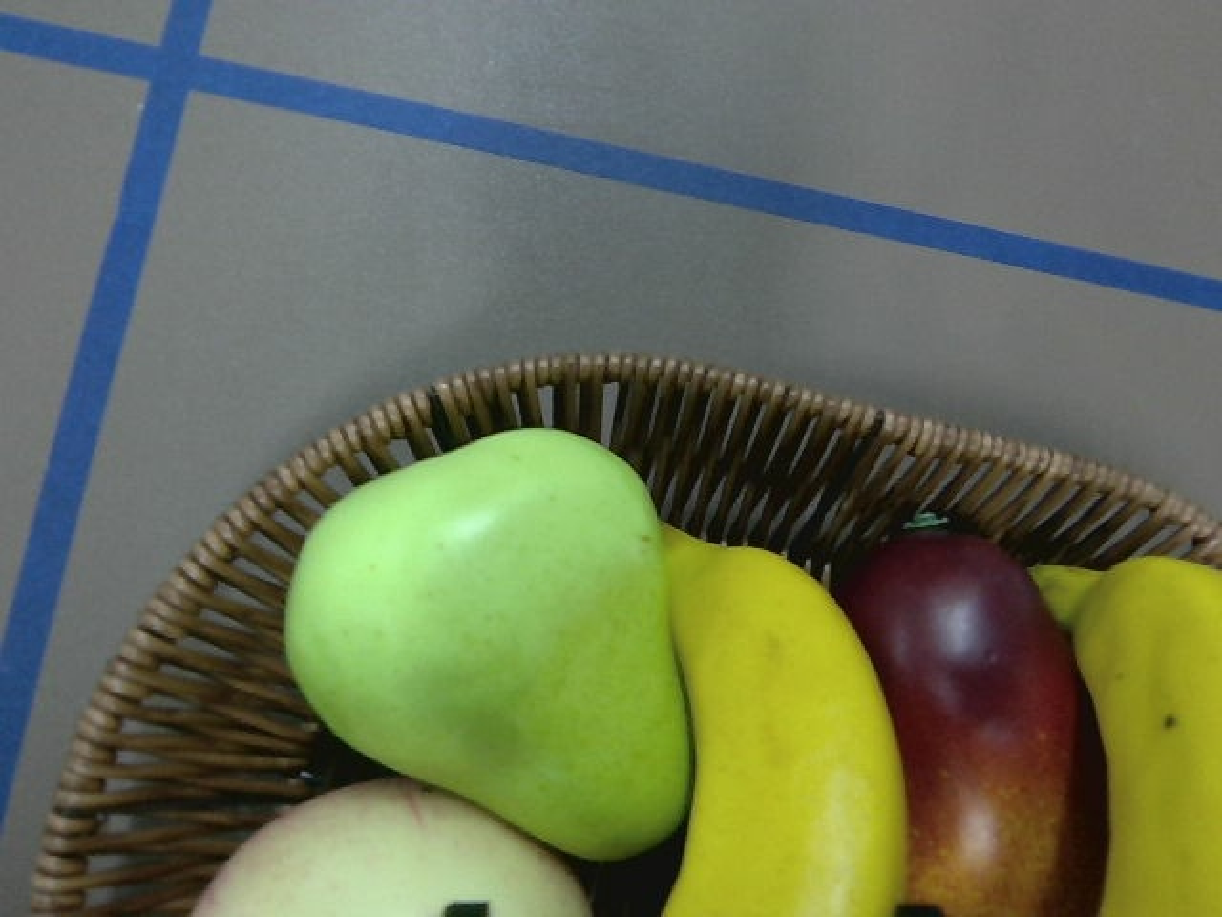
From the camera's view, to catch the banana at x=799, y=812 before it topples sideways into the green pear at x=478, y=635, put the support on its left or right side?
left
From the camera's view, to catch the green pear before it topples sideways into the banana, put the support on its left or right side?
right
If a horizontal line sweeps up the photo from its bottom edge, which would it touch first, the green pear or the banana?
the banana
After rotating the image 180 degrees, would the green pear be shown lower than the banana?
yes
